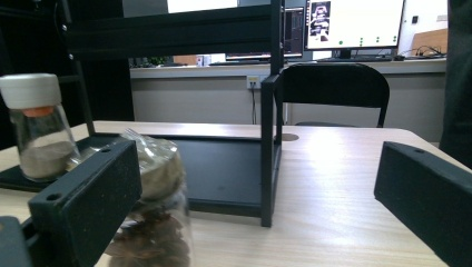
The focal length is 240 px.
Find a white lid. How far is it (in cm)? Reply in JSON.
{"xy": [30, 91], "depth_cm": 30.0}
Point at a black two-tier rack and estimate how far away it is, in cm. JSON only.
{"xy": [223, 161], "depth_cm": 37.2}
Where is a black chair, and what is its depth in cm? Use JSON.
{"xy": [334, 92], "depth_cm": 104.5}
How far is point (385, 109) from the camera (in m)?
1.000
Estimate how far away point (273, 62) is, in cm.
26.0
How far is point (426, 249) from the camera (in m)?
0.199
